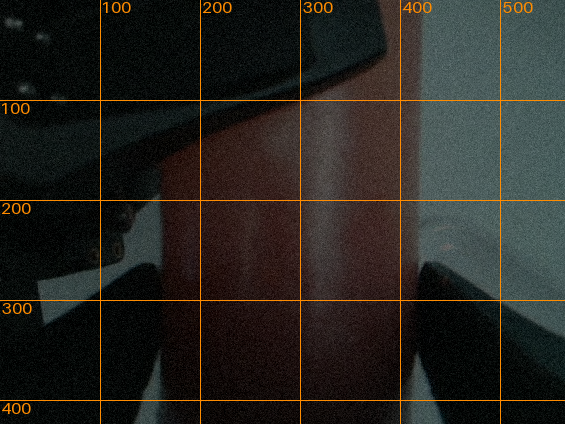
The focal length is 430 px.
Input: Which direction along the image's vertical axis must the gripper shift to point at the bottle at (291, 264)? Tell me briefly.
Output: Up, in the camera frame.
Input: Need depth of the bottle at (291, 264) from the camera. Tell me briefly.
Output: Roughly 80 mm from the viewpoint.
